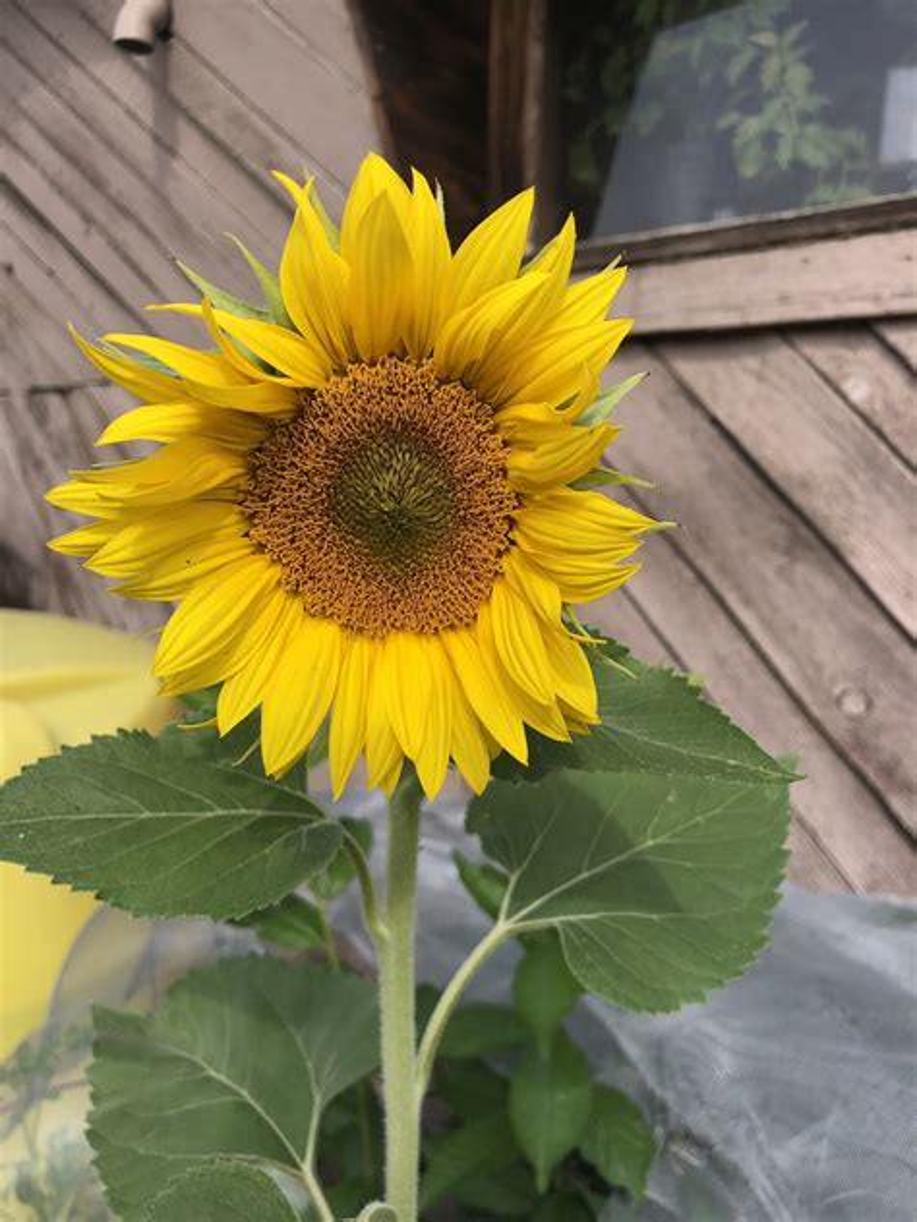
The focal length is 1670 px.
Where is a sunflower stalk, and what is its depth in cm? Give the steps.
Location: (401, 1004)
Endpoints: (401, 1221), (405, 776)
Size in the image = √((405 - 401)² + (1221 - 776)²) = 445 px
Real size ≈ 14.9 cm
Distance = focal length · real size / size in the image = 1670 · 14.9 / 445 = 55.9 cm
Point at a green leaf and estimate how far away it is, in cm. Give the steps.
Location: (639, 874)
Endpoints: (469, 828), (774, 901)
Size in the image = √((774 - 469)² + (901 - 828)²) = 314 px
Real size ≈ 11.1 cm
Distance = focal length · real size / size in the image = 1670 · 11.1 / 314 = 59.0 cm
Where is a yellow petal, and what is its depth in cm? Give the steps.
Location: (314, 283)
Endpoints: (285, 176), (337, 368)
Size in the image = √((337 - 285)² + (368 - 176)²) = 199 px
Real size ≈ 5.5 cm
Distance = focal length · real size / size in the image = 1670 · 5.5 / 199 = 46.2 cm
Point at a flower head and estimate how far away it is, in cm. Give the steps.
Location: (374, 488)
Endpoints: (339, 789), (420, 174)
Size in the image = √((420 - 339)² + (789 - 174)²) = 620 px
Real size ≈ 18.2 cm
Distance = focal length · real size / size in the image = 1670 · 18.2 / 620 = 49.0 cm
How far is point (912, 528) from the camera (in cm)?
88.6
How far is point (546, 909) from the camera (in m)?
0.600
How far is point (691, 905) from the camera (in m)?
0.576
